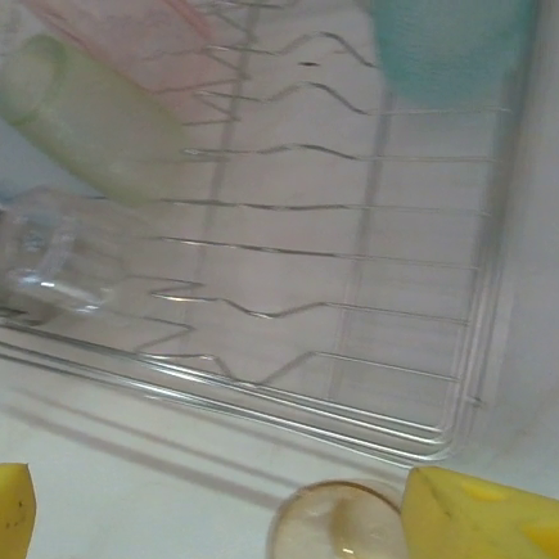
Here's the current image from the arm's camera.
What is the fingertip distance to the dish rack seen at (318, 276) (millimetres)? Number only.
255
